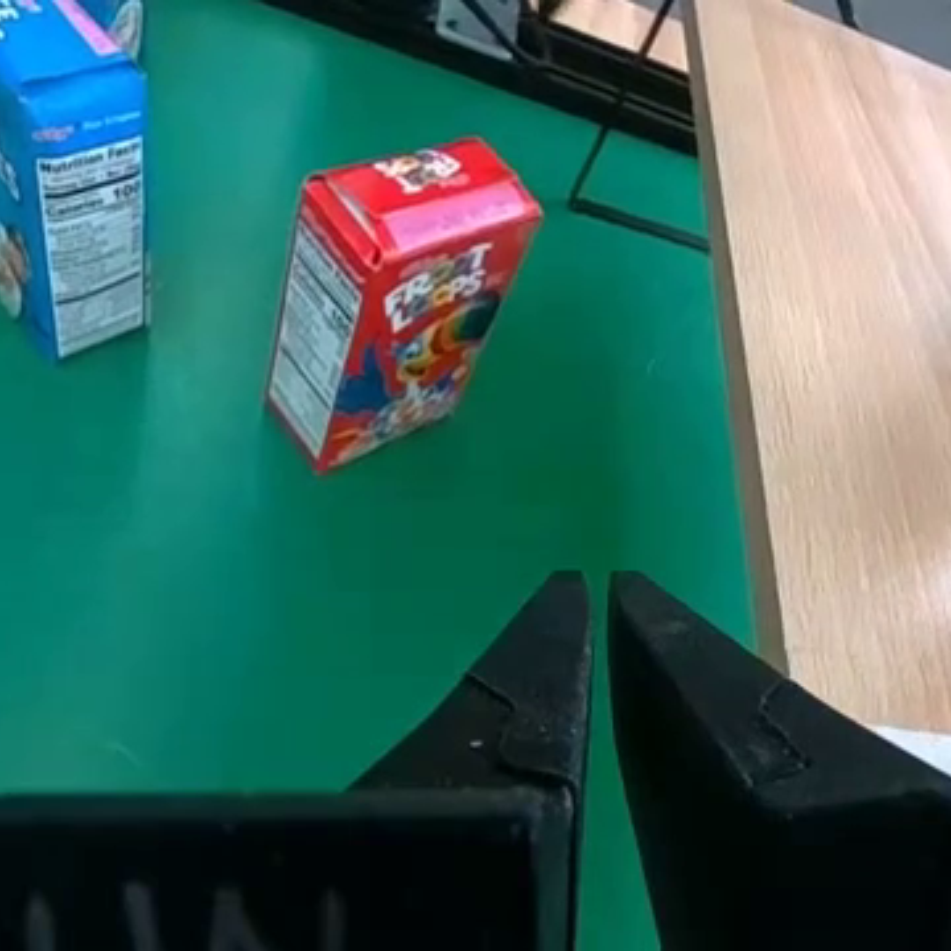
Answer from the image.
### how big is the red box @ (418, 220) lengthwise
Somewhere around 12.9 cm.

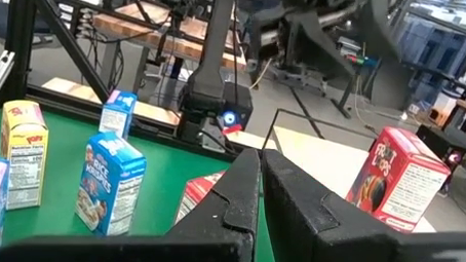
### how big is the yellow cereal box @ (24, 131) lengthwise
Somewhere around 13.8 cm.

